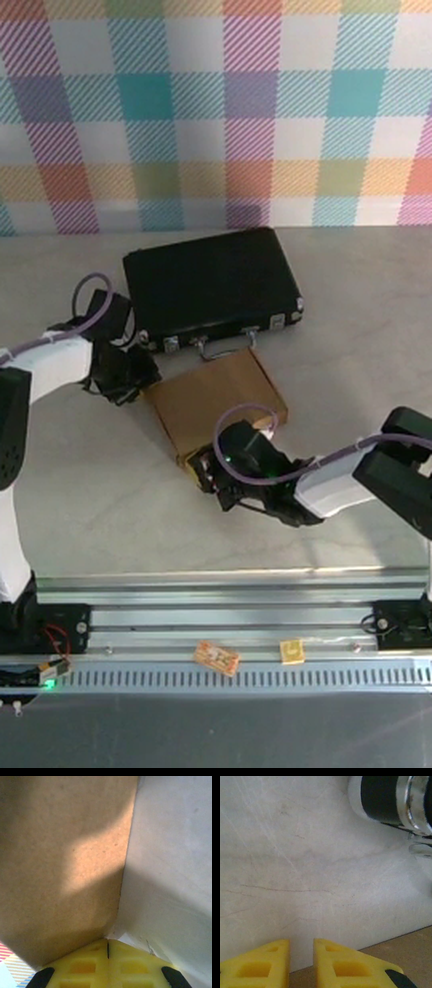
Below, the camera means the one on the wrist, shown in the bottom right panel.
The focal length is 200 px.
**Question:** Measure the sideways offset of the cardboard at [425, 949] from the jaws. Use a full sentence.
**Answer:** The left/right displacement of the cardboard at [425, 949] relative to the tool tip is 82mm right.

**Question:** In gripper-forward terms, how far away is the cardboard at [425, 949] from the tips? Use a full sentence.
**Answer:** Counting only the direction the gripper points, the cardboard at [425, 949] is ahead of the jaw tips by 27mm.

